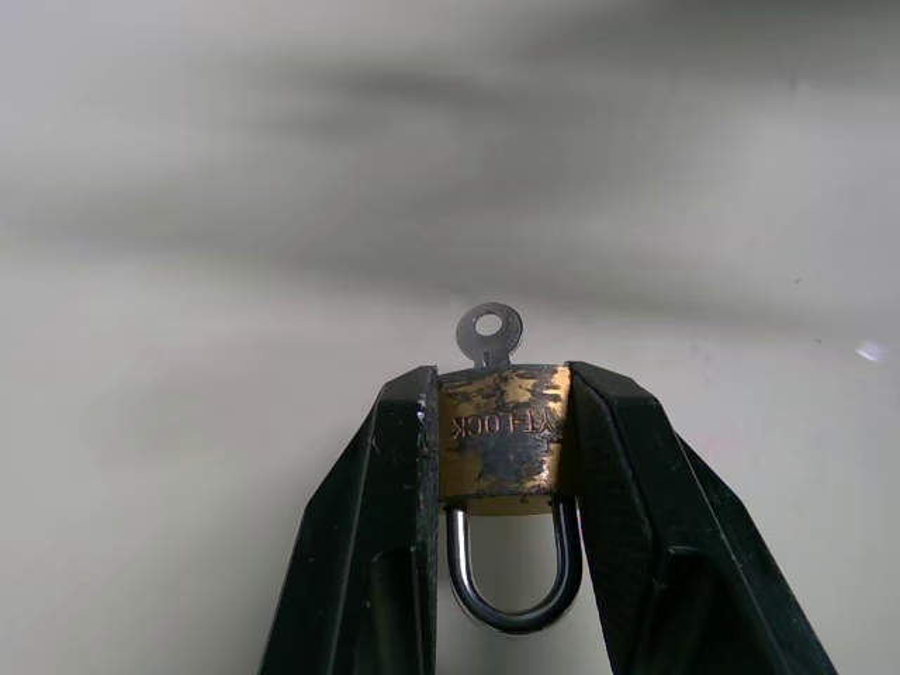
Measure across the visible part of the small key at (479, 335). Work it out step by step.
Real size ≈ 1.2 cm
Opposite edges: (456, 335), (521, 335)
Apparent size = 521 − 456 = 65 px
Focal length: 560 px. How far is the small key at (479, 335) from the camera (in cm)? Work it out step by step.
Depth = focal length × real size ÷ apparent size = 560 × 1.2 ÷ 65 = 10.3 cm
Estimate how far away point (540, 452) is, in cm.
8.3
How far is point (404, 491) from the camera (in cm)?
6.5
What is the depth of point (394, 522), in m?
0.06
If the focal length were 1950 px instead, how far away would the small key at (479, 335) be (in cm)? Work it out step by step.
Depth = focal length × real size ÷ apparent size = 1950 × 1.2 ÷ 65 = 36.0 cm
